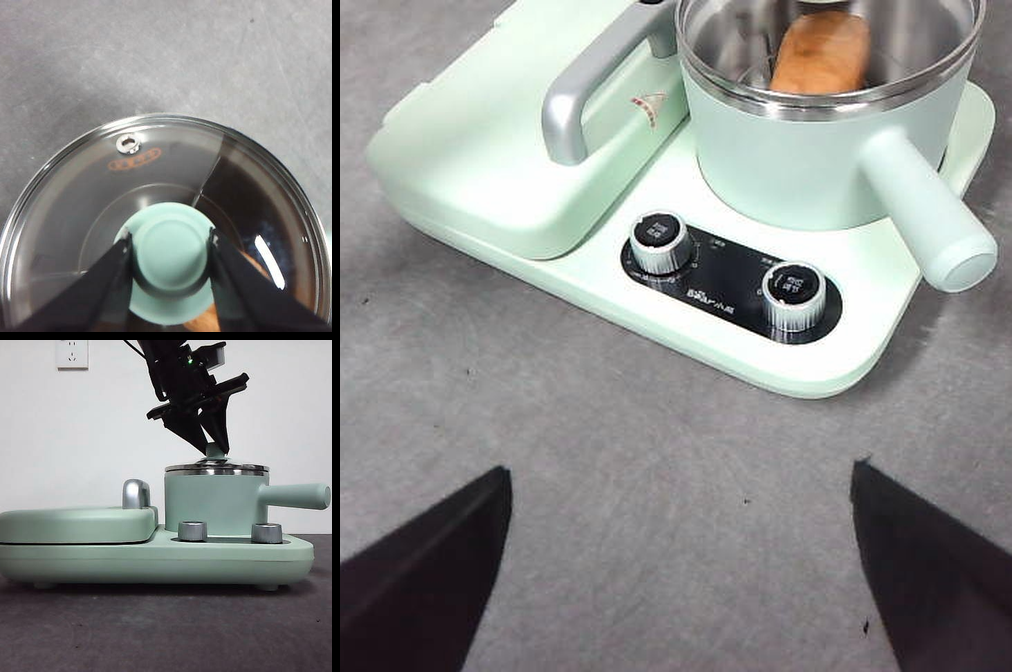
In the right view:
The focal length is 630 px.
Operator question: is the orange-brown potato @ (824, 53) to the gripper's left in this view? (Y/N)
N

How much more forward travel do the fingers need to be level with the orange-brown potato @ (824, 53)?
0.247 meters

